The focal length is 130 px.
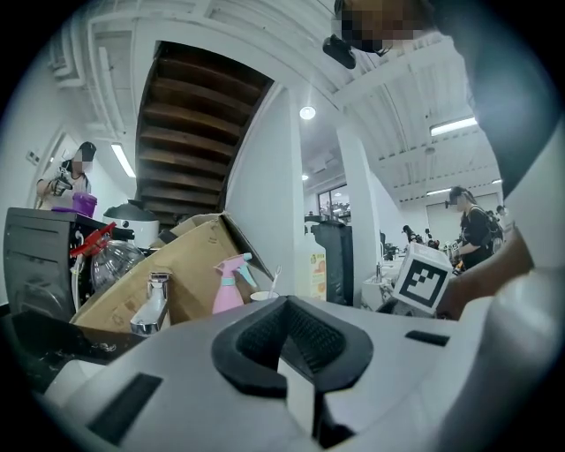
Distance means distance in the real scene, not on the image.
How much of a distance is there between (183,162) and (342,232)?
85.37 inches

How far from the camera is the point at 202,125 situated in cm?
116.2

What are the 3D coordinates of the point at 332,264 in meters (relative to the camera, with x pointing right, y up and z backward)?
(0.408, -0.326, -1.084)

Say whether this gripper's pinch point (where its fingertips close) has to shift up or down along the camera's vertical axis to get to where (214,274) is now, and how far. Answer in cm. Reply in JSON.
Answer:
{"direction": "down", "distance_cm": 5.8}

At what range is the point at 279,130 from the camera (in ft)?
3.443

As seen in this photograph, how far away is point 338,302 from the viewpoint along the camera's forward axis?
1.080 metres

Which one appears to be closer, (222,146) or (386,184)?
(222,146)

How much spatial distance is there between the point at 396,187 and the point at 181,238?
203.74 inches

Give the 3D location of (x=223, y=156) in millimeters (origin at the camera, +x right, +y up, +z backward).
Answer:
(-824, 947, -1588)

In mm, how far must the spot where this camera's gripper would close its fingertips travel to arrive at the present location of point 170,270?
284

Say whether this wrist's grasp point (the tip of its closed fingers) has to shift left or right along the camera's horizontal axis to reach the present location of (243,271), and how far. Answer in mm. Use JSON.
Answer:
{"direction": "left", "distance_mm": 97}

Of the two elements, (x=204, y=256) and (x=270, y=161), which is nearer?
(x=204, y=256)

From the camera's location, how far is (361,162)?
1286 millimetres

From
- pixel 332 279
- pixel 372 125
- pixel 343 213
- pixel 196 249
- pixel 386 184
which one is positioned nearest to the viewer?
pixel 196 249

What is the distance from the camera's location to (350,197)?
54.55 inches

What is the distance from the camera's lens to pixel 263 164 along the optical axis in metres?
1.216

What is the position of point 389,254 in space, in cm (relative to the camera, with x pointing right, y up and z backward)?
(194.1, -52.2, -206.5)

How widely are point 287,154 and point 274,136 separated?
379 mm

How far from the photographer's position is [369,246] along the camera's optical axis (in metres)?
1.183

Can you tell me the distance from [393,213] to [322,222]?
18.053ft

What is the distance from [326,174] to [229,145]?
580.4 centimetres

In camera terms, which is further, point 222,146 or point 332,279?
point 222,146

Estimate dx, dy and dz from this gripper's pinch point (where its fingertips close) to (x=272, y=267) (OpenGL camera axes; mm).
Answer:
(-97, -245, -819)

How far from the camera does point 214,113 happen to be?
3.815 feet

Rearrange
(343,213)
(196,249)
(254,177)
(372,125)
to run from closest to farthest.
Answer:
1. (196,249)
2. (254,177)
3. (372,125)
4. (343,213)

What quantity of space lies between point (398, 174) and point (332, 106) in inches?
114.67

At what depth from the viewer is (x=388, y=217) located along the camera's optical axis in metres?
4.753
